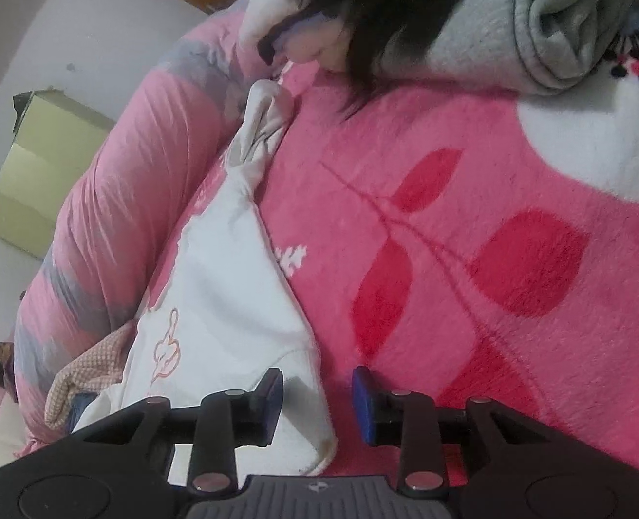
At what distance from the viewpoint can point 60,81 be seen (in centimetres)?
188.5

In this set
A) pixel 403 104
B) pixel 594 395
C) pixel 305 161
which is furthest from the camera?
pixel 305 161

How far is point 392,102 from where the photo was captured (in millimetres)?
283

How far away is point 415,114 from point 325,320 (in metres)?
0.158

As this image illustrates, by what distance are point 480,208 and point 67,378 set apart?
837mm

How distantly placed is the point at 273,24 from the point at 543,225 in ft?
1.060

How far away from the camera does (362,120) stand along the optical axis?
1.032ft

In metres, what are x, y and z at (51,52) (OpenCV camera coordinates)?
(-1.907, -1.549, 1.777)

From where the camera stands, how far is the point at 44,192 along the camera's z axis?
181.5 centimetres

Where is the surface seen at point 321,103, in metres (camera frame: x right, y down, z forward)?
(0.003, -0.205, 0.449)

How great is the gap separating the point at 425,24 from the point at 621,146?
13.8cm

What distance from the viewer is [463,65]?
0.535 feet

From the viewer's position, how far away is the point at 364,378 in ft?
0.392

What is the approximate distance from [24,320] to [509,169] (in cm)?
107.9

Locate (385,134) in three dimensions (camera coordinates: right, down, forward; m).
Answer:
(0.050, -0.095, 0.264)

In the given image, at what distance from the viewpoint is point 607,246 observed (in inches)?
3.92

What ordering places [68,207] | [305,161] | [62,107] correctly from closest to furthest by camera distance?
[305,161] → [68,207] → [62,107]

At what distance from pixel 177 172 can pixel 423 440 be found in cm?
83.5

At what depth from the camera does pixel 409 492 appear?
53 millimetres

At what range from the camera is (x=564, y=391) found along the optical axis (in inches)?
3.59

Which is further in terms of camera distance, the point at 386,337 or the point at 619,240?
the point at 386,337

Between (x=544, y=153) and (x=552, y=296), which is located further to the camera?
(x=544, y=153)
